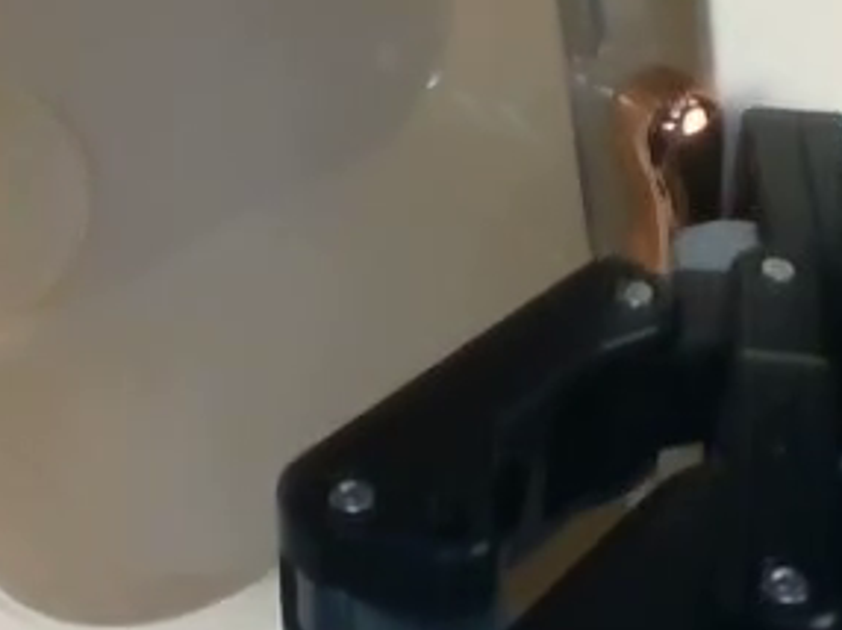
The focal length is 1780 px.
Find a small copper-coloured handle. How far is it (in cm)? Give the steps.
Position in the image: (663, 107)
Edge pixels: (622, 169), (719, 169)
Apparent size = 719 - 622 = 97 px
Physical size ~ 1.4 cm
Distance from the camera = focal length * physical size / apparent size = 1780 * 1.4 / 97 = 25.7 cm
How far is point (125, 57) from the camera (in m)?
0.492
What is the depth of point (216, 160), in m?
0.524
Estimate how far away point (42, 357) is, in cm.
50.7
